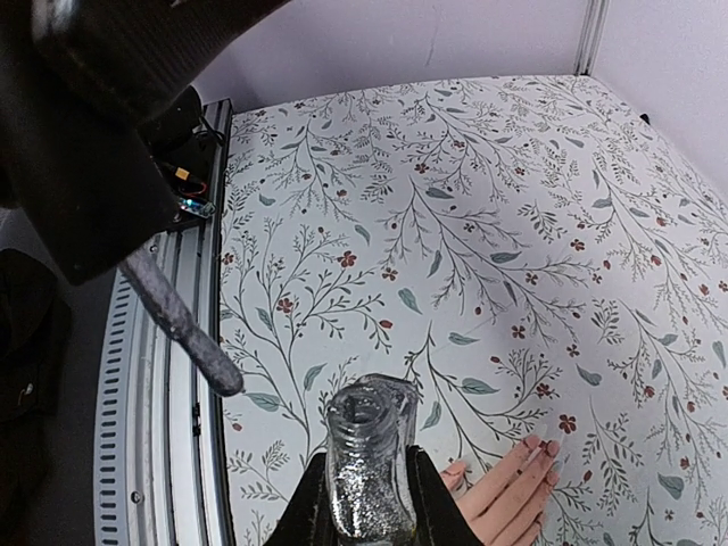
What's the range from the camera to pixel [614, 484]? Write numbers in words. twenty-three centimetres
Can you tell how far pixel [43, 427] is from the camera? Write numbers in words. twenty-eight centimetres
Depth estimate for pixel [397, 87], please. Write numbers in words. sixty centimetres
